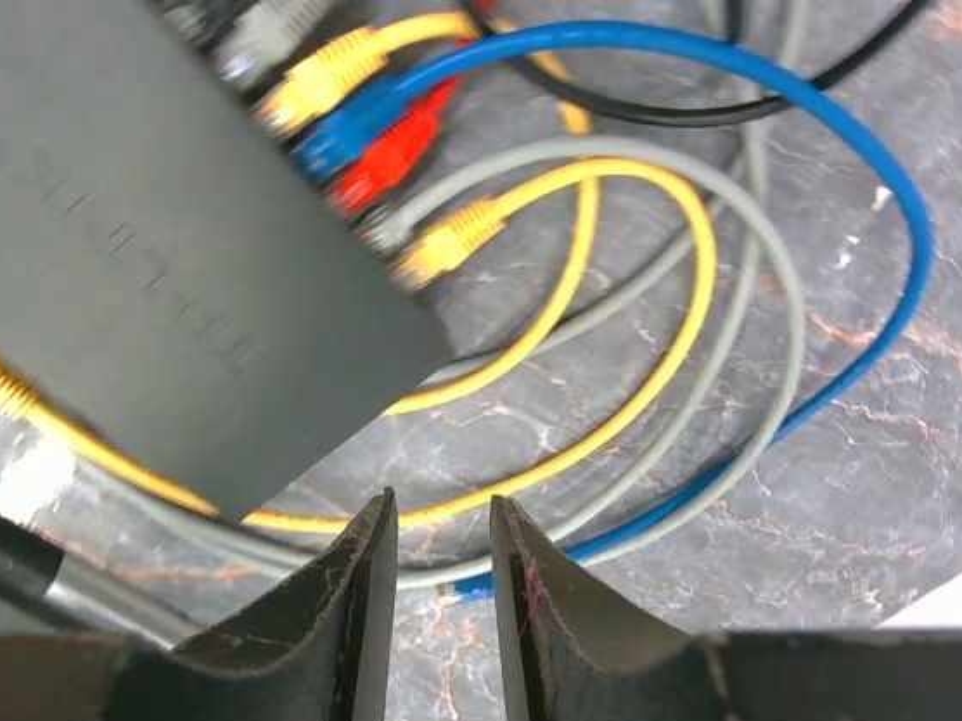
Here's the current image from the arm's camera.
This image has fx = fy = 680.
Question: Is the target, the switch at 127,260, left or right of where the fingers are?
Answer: left

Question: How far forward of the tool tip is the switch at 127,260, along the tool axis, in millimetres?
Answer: 72 mm

